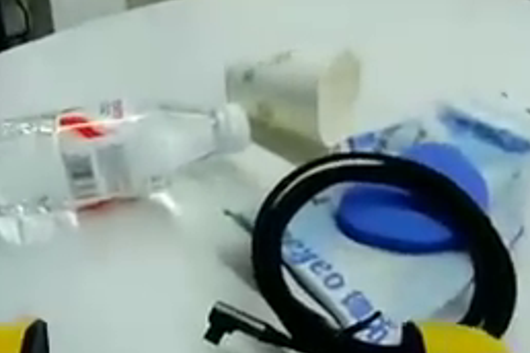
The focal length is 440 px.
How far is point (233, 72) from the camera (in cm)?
31.5
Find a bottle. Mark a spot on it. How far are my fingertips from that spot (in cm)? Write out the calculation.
Where the fingertips would meet: pixel (259, 310), depth ≈ 12.8 cm
Bottle: pixel (74, 157), depth ≈ 23.1 cm
Ahead = object depth - fingertip depth = 23.1 - 12.8 = 10.3 cm
Right of the fingertips ≈ -9.3 cm
Down from the fingertips ≈ -4.2 cm
Distance = √(ahead² + right² + down²) = √(10.3² + (-9.3)² + (-4.2)²) = 14.5 cm
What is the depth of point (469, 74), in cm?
41.6
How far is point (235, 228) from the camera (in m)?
0.25
